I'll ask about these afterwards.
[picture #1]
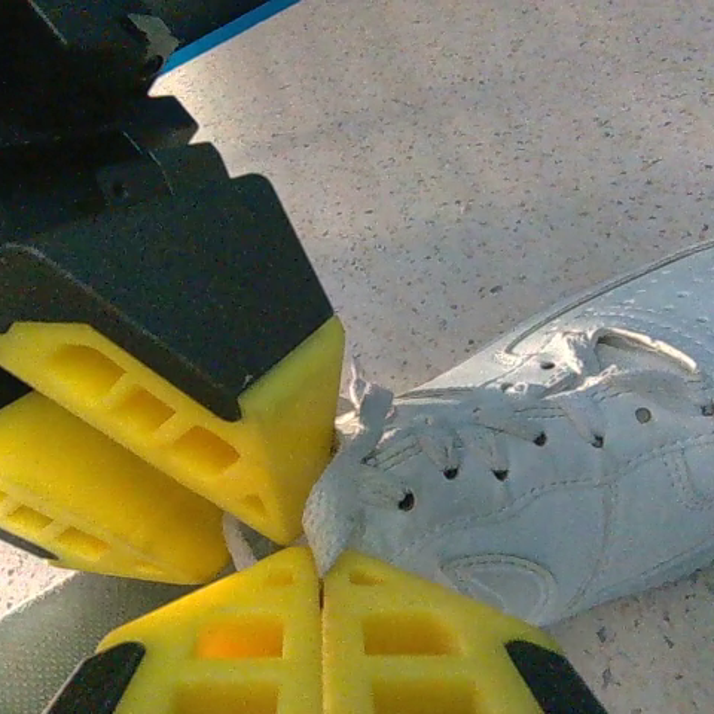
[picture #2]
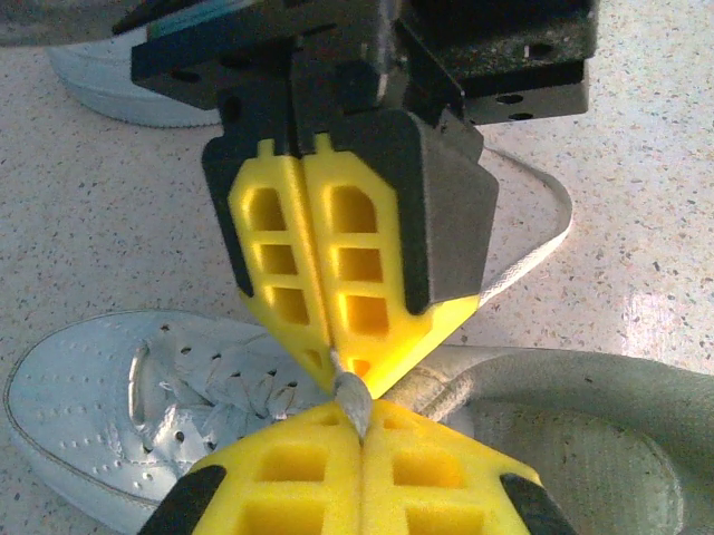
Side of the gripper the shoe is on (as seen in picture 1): right
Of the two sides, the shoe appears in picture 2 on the left.
